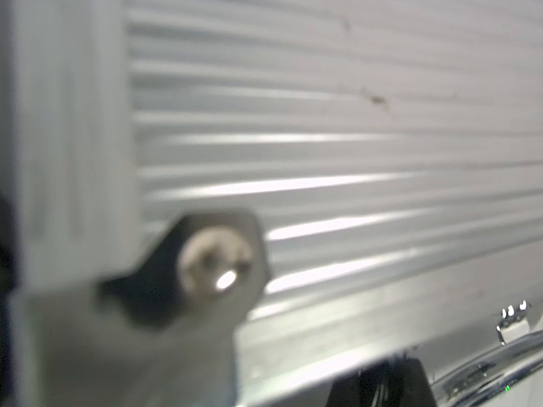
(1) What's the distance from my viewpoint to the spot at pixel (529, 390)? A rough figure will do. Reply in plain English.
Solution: 0.12m or so.
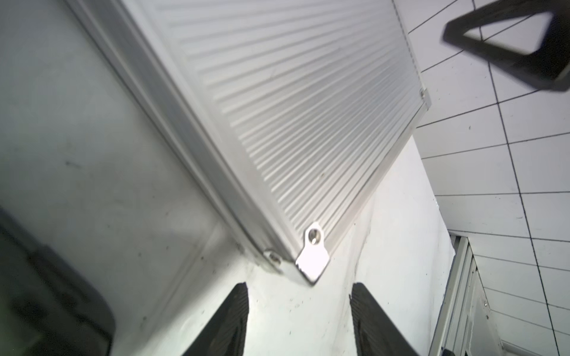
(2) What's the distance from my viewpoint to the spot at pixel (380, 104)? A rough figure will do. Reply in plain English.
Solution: 0.14m or so.
